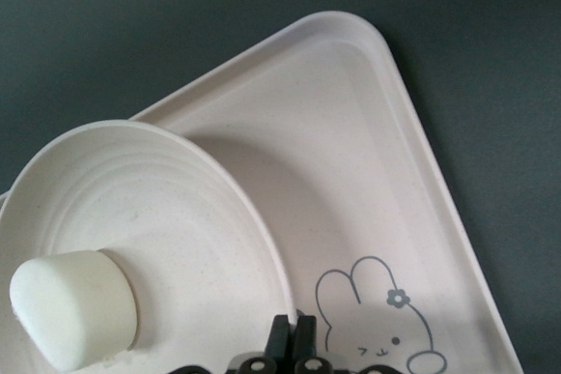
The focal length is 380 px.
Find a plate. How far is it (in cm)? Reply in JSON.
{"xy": [184, 229], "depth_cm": 18.3}
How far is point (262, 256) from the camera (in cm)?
17.2
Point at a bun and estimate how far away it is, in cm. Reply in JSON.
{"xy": [72, 307], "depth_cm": 16.5}
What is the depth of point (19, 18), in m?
0.26
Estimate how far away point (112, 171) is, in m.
0.18
